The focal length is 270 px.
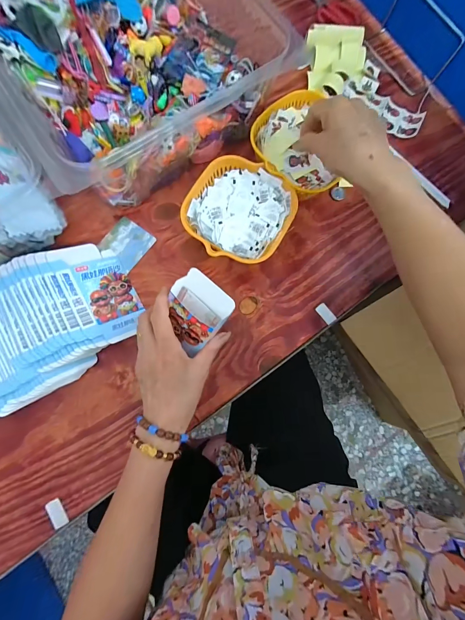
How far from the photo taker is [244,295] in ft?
1.34

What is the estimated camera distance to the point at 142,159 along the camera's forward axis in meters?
0.35

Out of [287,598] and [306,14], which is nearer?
[287,598]

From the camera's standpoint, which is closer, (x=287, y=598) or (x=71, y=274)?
(x=287, y=598)

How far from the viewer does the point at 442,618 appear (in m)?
0.17

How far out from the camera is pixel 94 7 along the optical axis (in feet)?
1.17

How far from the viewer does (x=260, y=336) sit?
0.40m

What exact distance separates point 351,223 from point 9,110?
0.46m

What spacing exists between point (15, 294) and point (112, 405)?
0.19 metres

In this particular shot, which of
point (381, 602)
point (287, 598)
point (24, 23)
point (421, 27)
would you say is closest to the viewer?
point (381, 602)

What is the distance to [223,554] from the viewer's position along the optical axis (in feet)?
0.86

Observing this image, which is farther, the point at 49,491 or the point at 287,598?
the point at 49,491

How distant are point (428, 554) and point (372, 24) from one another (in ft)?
2.67

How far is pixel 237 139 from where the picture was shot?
17.81 inches

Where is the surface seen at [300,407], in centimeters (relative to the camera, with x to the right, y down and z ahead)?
(12.6, 18.0, 50.6)

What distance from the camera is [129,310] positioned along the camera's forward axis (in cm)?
38.3

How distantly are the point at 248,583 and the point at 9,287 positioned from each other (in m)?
0.41

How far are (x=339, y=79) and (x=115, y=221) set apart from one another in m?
0.45

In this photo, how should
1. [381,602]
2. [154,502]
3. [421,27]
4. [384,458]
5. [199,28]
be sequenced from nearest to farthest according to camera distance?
1. [381,602]
2. [154,502]
3. [199,28]
4. [421,27]
5. [384,458]

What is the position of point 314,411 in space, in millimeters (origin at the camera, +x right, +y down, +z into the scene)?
(150, 185, 502)

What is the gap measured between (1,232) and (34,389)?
7.64 inches

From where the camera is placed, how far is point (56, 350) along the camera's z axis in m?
0.34

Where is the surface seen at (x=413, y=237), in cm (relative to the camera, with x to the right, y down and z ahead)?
(17.8, -7.2, 27.0)
